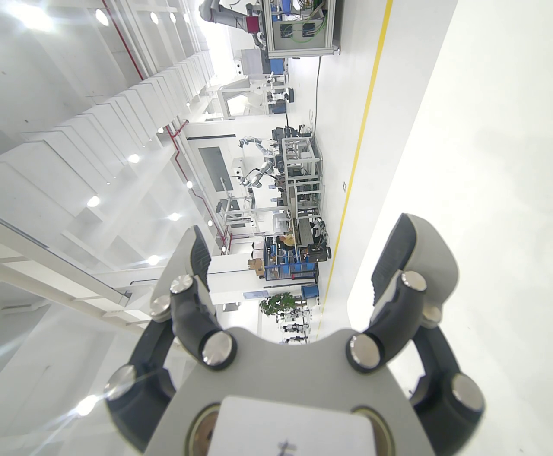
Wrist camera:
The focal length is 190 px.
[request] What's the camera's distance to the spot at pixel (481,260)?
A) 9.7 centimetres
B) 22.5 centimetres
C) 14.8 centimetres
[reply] B)
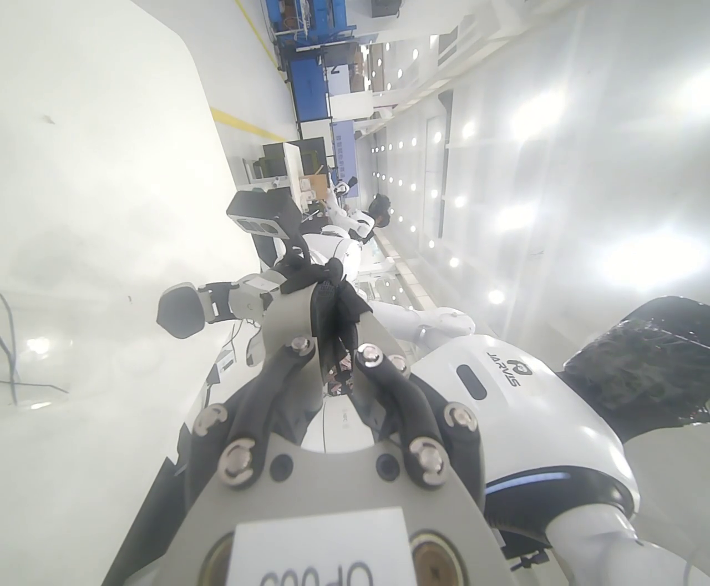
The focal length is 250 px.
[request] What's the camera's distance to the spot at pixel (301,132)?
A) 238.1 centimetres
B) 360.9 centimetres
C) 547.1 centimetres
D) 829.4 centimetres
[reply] C)
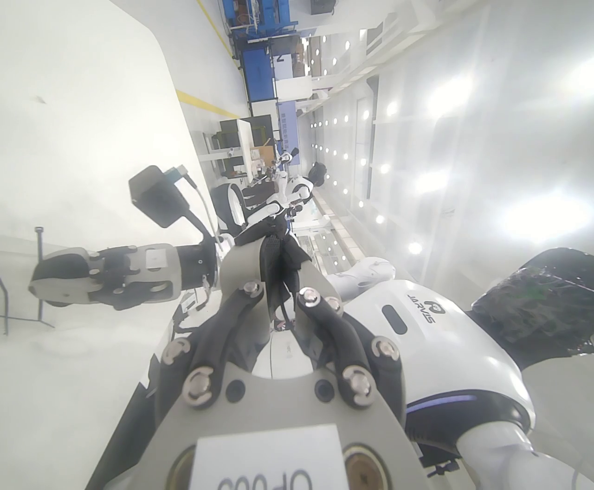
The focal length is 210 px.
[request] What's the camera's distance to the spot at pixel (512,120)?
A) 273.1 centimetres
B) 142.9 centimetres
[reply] A)
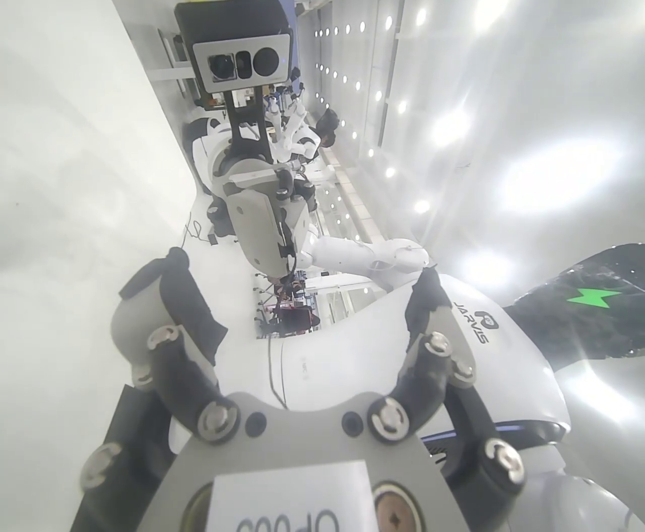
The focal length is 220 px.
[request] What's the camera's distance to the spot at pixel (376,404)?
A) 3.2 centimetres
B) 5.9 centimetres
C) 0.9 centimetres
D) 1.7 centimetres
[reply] B)
